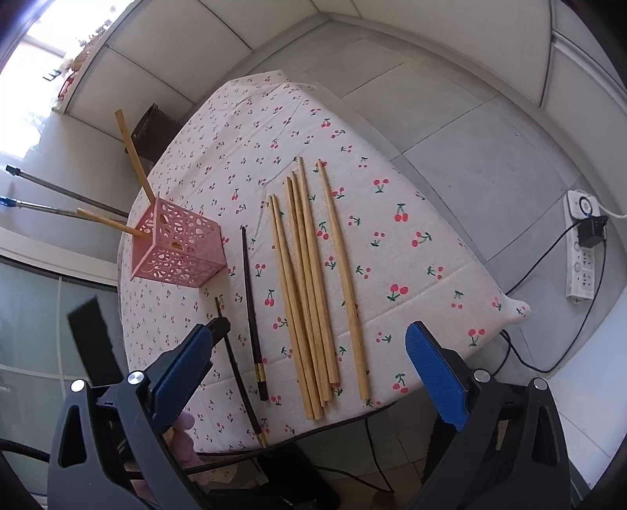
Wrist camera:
The camera is separated from the spot at 176,412 by 0.067 m.
The straight-line distance between the spot at 366,166 and the spot at 361,124 is 0.425 m.
Along the camera's viewing axis, the spot at 403,301 is 0.179 m out.
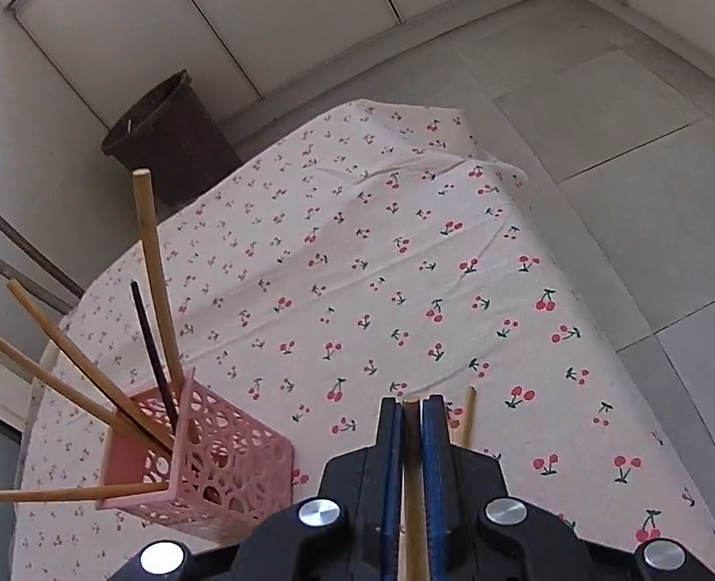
The camera is separated from the spot at 361,60 by 1.195 m.
The straight-line distance between the spot at 361,60 and the spot at 87,336 is 0.954 m.
Along the camera's viewing axis, the spot at 161,563 is 0.066 m out.
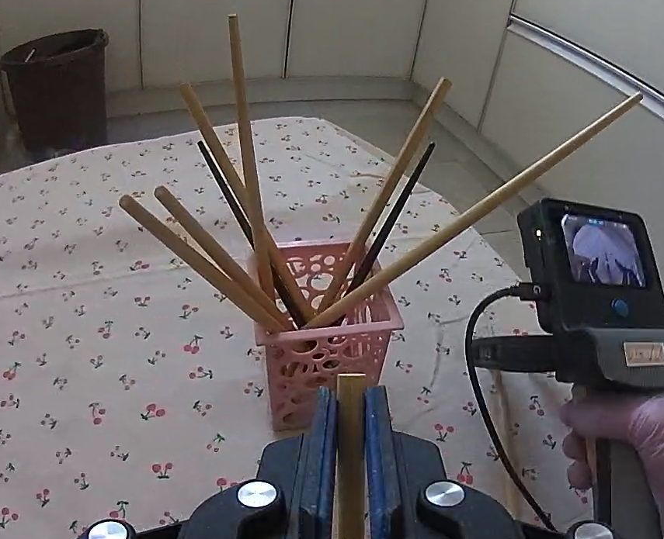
The camera is separated from the spot at 643,91 by 0.664 m.
The straight-line distance between the spot at 459,114 and the spot at 404,57 is 0.301 m.
Along the camera's viewing axis, the spot at 459,114 is 1.209 m out.
